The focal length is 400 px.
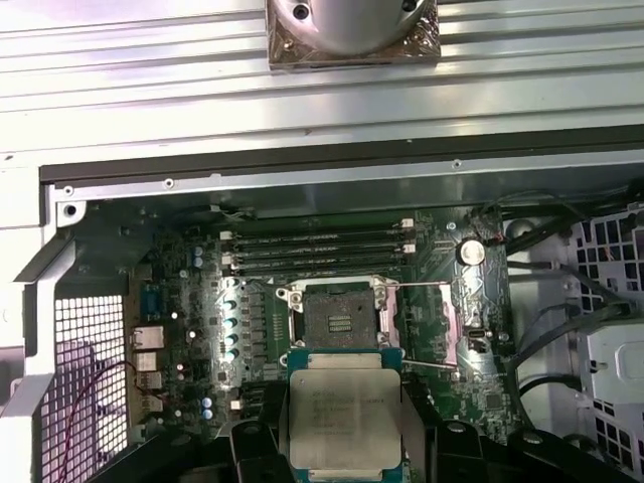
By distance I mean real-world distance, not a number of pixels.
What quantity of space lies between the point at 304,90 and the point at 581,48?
0.26m

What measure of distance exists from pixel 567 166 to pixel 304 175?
0.412 ft

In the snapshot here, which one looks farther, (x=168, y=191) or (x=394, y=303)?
(x=394, y=303)

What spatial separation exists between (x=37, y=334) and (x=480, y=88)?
389 mm

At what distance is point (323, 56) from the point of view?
14.42 inches

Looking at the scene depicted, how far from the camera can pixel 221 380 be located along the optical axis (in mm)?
329

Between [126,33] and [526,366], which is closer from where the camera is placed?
[526,366]

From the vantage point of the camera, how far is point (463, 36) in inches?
14.70

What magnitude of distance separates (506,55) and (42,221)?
1.289ft

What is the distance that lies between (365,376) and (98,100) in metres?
0.37

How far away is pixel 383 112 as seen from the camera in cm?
37.1

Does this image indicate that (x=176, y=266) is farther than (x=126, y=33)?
No

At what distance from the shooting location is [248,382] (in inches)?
12.85

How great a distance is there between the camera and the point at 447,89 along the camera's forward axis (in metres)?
0.37

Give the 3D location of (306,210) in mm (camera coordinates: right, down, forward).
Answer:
(-11, -29, 330)

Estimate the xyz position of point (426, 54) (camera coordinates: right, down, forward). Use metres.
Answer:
(0.097, -0.175, 0.363)

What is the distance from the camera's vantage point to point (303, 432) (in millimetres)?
155

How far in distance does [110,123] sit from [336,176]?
288mm

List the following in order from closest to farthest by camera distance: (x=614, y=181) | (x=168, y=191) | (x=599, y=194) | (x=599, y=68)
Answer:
(x=168, y=191), (x=614, y=181), (x=599, y=194), (x=599, y=68)

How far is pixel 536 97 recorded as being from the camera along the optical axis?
363 mm

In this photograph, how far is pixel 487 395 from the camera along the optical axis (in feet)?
1.06

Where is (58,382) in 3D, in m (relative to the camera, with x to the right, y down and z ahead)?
(-0.147, 0.077, 0.223)

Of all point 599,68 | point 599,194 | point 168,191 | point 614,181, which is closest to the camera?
point 168,191
